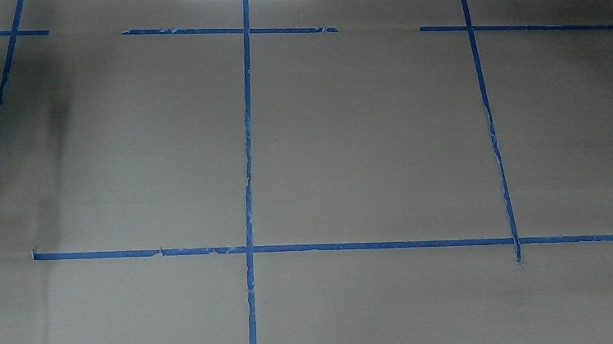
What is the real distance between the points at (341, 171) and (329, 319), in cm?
23.1
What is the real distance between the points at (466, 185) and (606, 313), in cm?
26.6
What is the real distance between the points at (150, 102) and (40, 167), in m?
0.197
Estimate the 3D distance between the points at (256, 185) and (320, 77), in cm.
22.9
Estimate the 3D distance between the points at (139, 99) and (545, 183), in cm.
66.3
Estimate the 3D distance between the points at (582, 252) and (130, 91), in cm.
74.9
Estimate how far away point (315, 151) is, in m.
0.905
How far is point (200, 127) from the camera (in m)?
0.914
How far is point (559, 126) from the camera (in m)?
0.941
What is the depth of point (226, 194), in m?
0.869
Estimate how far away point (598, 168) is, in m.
0.916
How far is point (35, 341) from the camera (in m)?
0.769
